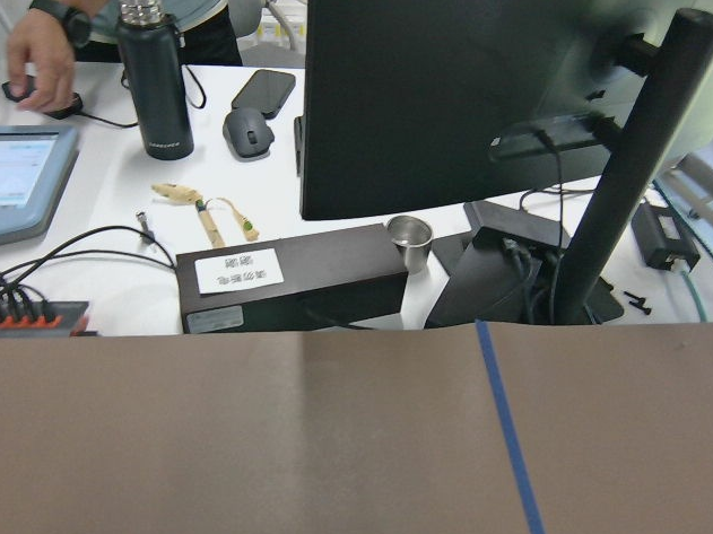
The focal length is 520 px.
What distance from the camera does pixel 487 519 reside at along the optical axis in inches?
13.33

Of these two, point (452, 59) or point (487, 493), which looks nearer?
point (487, 493)

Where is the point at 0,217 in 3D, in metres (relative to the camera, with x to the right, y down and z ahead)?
(-0.408, -0.057, 0.599)

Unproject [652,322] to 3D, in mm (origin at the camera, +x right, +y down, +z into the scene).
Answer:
(342, 64, 602)

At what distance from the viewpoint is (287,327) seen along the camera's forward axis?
54.1 cm

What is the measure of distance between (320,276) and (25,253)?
357 mm

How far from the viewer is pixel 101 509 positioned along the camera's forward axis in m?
0.33

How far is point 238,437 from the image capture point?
36.4cm

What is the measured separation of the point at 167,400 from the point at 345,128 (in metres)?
0.24

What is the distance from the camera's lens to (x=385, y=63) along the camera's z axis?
1.232 ft

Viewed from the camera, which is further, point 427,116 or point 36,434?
point 427,116

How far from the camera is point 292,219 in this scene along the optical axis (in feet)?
2.23

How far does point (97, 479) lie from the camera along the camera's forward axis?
0.34m

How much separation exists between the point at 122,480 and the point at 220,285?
20.8 centimetres

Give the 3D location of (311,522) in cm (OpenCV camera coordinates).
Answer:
(-2.9, 16.1, 33.0)

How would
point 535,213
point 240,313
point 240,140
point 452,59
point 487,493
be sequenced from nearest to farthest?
point 487,493, point 452,59, point 240,313, point 535,213, point 240,140

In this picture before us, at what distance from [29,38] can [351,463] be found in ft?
2.31

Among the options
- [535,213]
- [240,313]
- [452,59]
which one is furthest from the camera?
[535,213]

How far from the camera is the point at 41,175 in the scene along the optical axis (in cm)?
65.3

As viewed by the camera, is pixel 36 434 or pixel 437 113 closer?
pixel 36 434

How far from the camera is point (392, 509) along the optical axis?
33.9 centimetres

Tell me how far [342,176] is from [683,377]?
327 mm

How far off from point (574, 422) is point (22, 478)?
1.257ft
